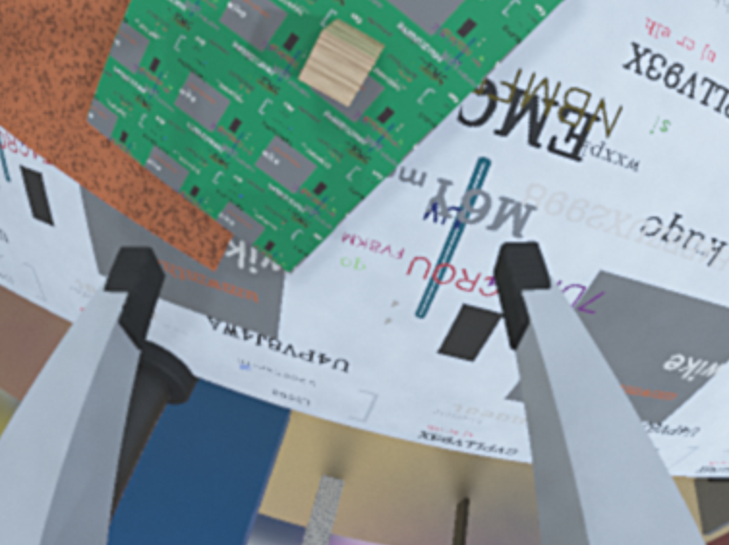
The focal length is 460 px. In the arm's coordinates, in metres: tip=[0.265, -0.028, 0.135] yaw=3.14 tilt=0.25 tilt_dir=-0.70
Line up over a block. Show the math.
Block: at (341, 60)
Spot straight below the gripper: (393, 85)
Offset right in the picture ≈ -0.019 m
Offset up in the picture ≈ 0.018 m
Picture right, in the arm's axes = (cos(yaw), sin(yaw)) = (cos(3.14), sin(3.14)) = (-1.000, 0.002)
Picture up, in the arm's axes = (-sin(yaw), cos(yaw)) = (-0.002, -1.000)
Move = offset right · picture right + offset up · picture up = -0.019 · (-1.000, 0.002) + 0.018 · (-0.002, -1.000) = (0.019, -0.018) m
Target = tip + move = (0.265, -0.028) + (0.019, -0.018) = (0.284, -0.046) m
Length of the move = √(0.019² + (-0.018)²) = 0.026 m
Already lined up (within 0.02 m)? 0.026 ≥ 0.02, so no
